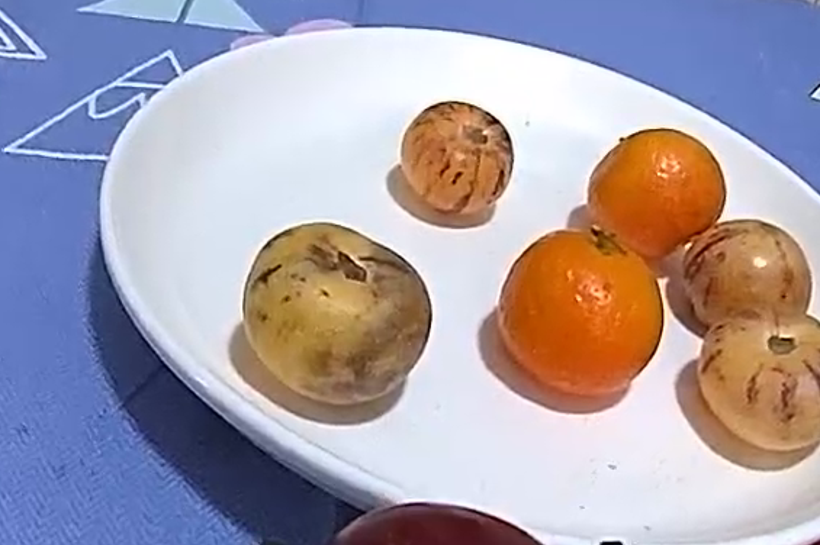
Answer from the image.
Q1. Quick one: in the image, is the white plate at (286, 129) down or up from the orange at (576, 300)?
A1. up

Q2. Does the orange at (576, 300) come in narrower than 7.5 centimeters?
A2. Yep.

Q3. The orange at (576, 300) stays where it is. Does the white plate at (286, 129) need to be moved left or right to reach it?
A3. right

